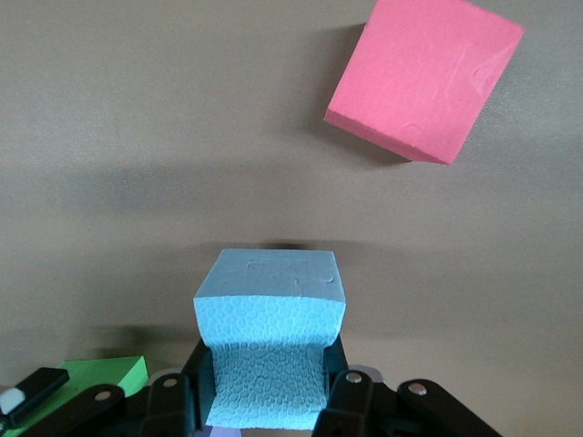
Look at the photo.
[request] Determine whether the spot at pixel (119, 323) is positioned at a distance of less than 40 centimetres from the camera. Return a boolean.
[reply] True
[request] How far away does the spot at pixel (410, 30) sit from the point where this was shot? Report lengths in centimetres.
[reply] 14.3 centimetres.
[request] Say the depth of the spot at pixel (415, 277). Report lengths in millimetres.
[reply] 223 millimetres.
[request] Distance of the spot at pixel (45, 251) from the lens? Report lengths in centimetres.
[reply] 23.0 centimetres.
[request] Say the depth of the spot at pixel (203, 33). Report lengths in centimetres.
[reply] 20.2 centimetres.
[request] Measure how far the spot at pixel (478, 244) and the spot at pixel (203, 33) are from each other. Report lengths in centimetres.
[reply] 20.7 centimetres.
